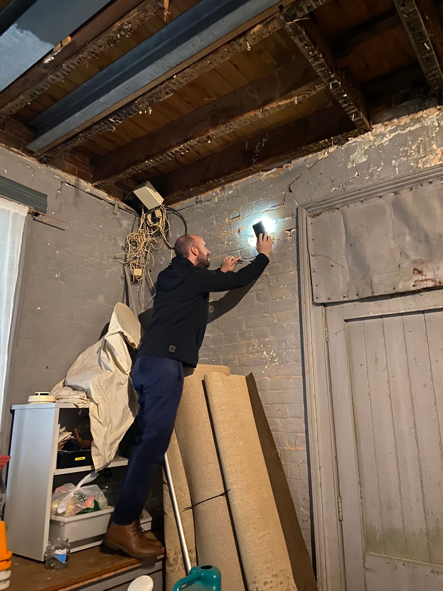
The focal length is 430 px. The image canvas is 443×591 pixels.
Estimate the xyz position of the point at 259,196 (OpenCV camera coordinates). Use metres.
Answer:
(0.27, -0.71, 3.06)

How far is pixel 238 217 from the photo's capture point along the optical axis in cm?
313

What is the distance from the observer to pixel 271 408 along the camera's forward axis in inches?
103

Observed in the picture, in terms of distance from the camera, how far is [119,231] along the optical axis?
3.49 meters

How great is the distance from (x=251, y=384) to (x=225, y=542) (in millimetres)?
886

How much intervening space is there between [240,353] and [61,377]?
1.20 m

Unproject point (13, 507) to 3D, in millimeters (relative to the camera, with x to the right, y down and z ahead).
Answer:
(-1105, 1126, 2268)

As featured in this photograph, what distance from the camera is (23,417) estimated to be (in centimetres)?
243

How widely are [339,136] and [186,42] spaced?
1.17 m

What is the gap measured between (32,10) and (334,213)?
1.87 meters

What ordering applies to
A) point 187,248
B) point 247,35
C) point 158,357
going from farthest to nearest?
1. point 187,248
2. point 158,357
3. point 247,35

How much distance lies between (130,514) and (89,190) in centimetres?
232

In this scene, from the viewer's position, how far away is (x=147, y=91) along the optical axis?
7.73 feet

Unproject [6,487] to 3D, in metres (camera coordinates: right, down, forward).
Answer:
(-1.19, 1.06, 2.36)

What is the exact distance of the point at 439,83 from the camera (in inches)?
92.4

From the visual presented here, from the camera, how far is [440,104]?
8.01 ft

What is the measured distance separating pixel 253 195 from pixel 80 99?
1.29 meters

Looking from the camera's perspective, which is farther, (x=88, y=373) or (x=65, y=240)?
(x=65, y=240)

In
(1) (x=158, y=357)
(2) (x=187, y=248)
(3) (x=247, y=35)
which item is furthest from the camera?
(2) (x=187, y=248)

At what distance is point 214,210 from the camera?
3.29 metres

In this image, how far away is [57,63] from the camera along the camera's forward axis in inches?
83.7

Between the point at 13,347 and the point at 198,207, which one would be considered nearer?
the point at 13,347

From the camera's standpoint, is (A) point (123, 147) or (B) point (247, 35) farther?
(A) point (123, 147)
